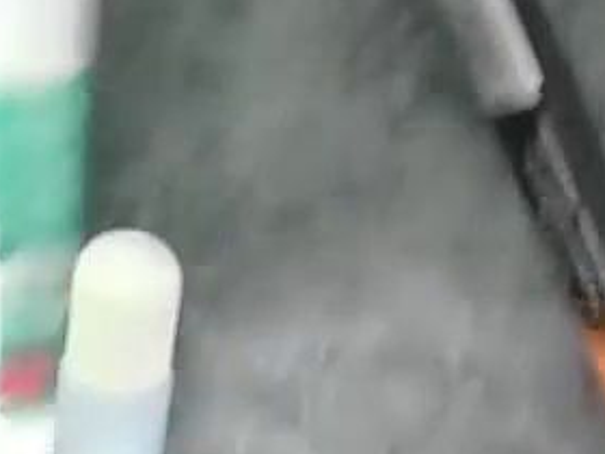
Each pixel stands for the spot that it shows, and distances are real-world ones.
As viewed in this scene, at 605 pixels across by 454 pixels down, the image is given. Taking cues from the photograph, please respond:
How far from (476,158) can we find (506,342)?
3.2cm

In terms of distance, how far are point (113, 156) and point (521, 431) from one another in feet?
0.26

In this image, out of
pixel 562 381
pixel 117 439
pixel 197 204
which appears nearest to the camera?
pixel 117 439

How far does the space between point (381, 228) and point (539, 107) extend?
2.6 centimetres

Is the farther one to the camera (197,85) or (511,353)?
(511,353)

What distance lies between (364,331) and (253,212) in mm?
27

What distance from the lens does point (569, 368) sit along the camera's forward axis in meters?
0.15

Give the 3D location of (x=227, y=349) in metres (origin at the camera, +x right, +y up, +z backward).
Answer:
(-0.011, -0.018, -0.145)

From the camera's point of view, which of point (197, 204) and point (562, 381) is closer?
point (197, 204)

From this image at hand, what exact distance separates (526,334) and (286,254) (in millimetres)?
39

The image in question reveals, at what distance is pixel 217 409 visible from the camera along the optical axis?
0.15 metres

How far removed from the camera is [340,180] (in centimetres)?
13.4

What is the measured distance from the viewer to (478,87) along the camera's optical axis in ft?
0.41

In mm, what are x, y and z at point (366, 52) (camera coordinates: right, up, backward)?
(8, 21, -126)

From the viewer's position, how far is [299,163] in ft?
0.43

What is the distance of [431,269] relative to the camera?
14.3cm

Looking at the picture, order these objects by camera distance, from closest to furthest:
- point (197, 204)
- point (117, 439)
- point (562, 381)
point (117, 439)
point (197, 204)
point (562, 381)

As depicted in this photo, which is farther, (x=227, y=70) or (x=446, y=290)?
(x=446, y=290)

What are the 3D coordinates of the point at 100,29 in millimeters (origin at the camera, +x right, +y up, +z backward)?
(-25, 24, -120)

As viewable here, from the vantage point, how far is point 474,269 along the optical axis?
0.14m

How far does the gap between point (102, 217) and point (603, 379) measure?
0.08 metres

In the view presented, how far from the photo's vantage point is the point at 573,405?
159 millimetres

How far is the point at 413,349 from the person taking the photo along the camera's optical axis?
0.15 m
